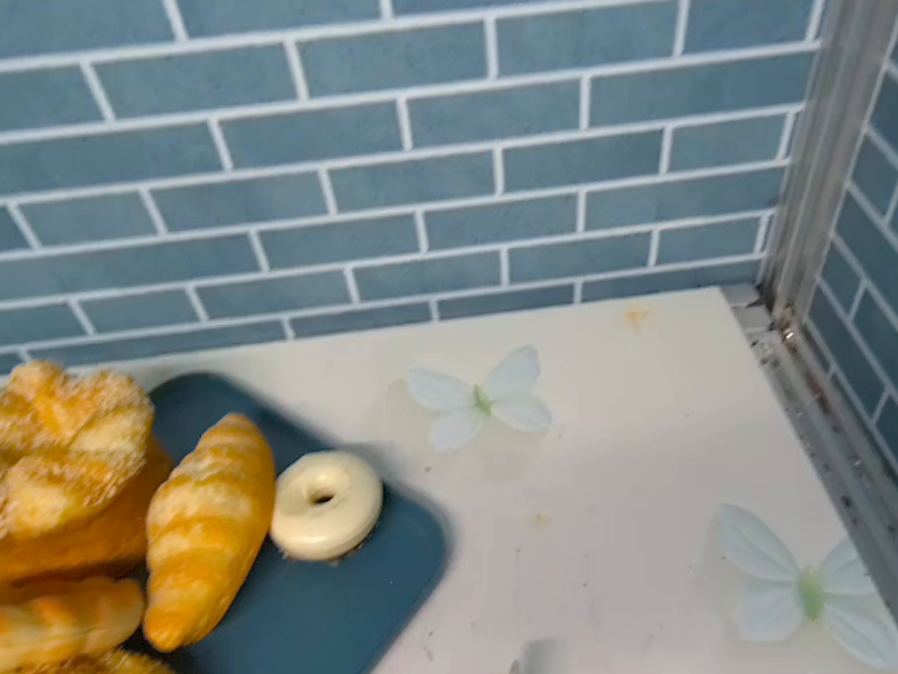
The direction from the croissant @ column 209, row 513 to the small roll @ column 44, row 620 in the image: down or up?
Down
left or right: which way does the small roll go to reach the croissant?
Right
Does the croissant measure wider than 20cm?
No
